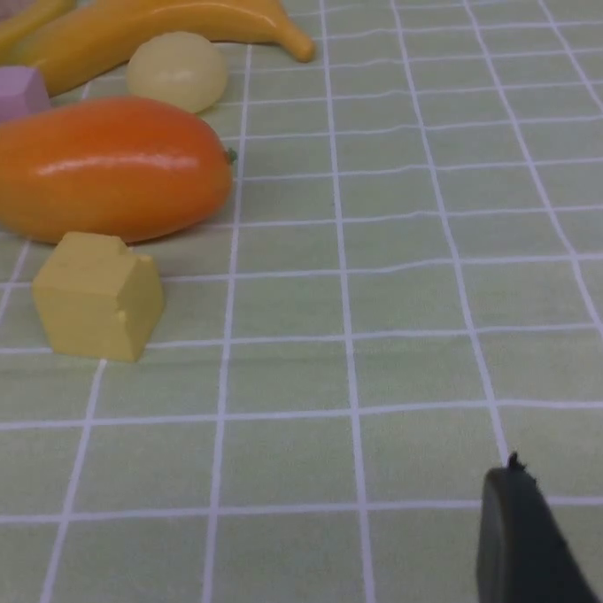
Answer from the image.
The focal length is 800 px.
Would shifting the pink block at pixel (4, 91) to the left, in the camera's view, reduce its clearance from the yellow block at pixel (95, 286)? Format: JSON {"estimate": "no"}
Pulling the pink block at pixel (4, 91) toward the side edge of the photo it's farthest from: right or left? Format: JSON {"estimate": "right"}
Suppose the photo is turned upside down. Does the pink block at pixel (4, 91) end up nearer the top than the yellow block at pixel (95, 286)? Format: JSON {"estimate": "no"}
